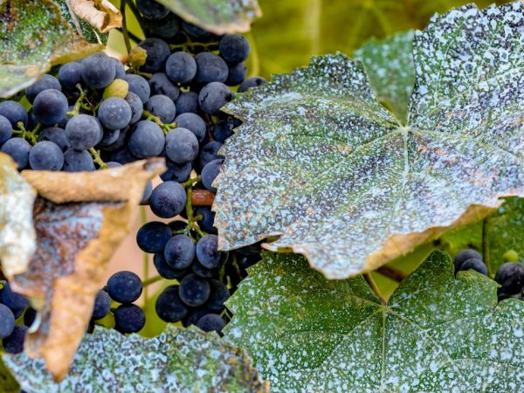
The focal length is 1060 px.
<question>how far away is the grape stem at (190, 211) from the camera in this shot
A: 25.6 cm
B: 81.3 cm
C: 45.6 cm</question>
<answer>C: 45.6 cm</answer>
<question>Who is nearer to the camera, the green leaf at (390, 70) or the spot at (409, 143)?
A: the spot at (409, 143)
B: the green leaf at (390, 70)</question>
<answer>A: the spot at (409, 143)</answer>
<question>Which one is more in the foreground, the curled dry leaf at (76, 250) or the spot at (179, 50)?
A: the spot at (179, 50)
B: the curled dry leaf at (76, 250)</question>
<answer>B: the curled dry leaf at (76, 250)</answer>
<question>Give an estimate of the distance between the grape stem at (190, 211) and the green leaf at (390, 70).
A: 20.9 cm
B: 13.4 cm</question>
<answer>A: 20.9 cm</answer>
